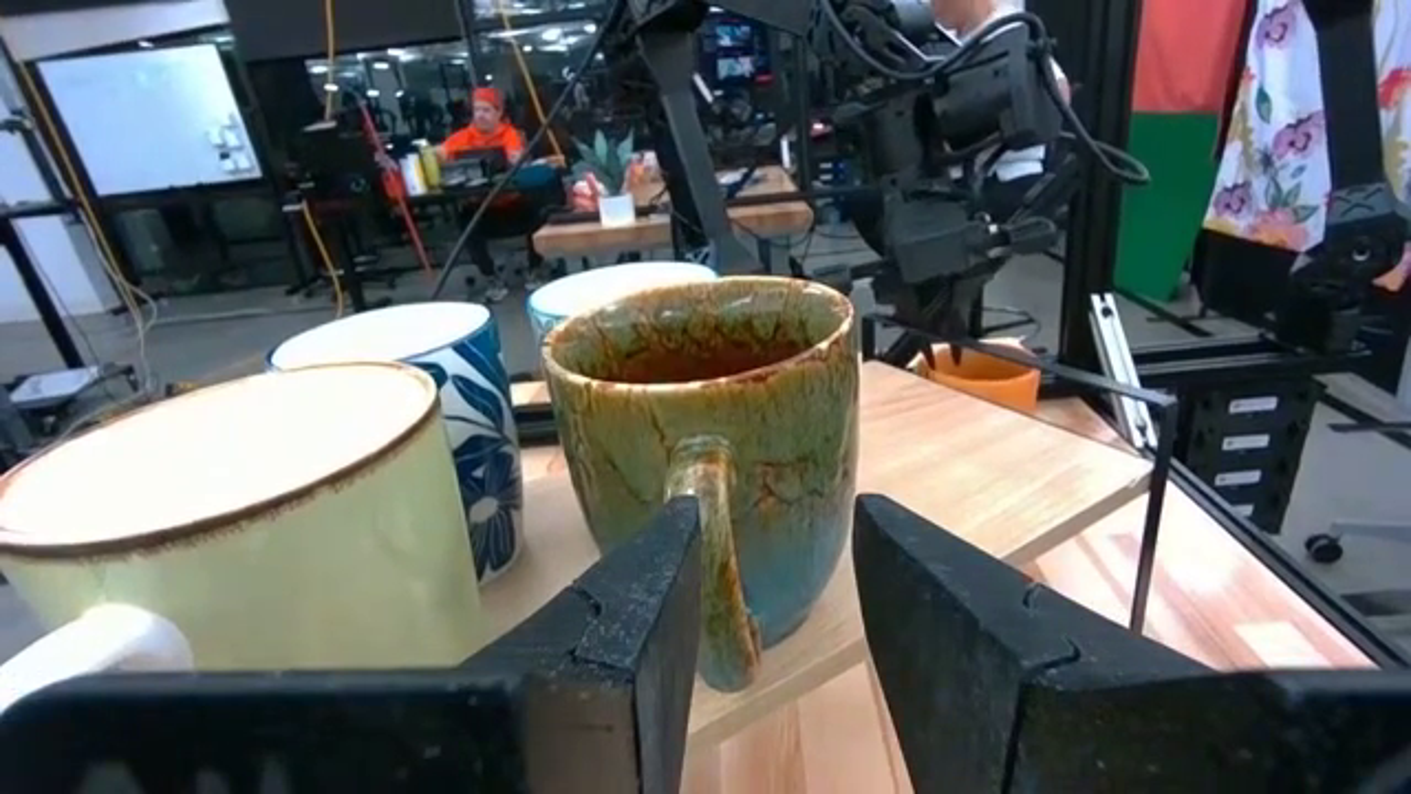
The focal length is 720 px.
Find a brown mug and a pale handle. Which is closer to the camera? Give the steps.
Brown mug: at (752, 400), depth ~ 19.1 cm
Pale handle: at (120, 638), depth ~ 13.2 cm
Compare the depths: 13.2 < 19.1
Closer to the camera: pale handle
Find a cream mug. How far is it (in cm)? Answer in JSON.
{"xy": [232, 530], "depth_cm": 13.8}
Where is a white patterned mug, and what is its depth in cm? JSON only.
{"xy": [437, 338], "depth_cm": 26.2}
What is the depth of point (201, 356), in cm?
345.5
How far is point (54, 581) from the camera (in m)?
0.134
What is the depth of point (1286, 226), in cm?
300.9
